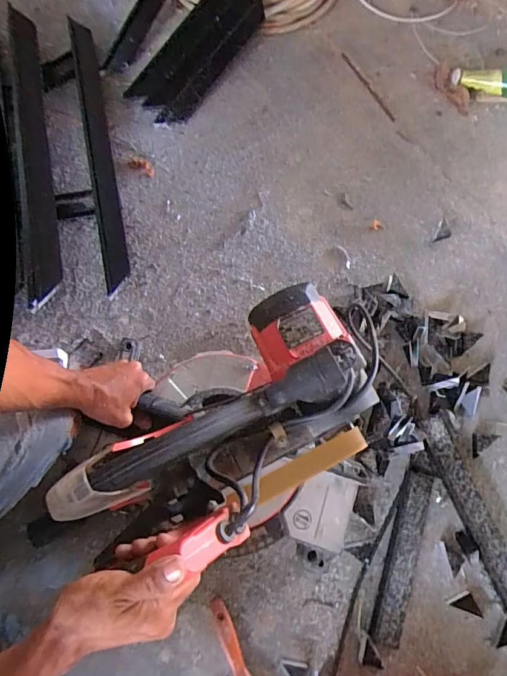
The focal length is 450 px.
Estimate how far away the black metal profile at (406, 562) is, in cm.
71.3
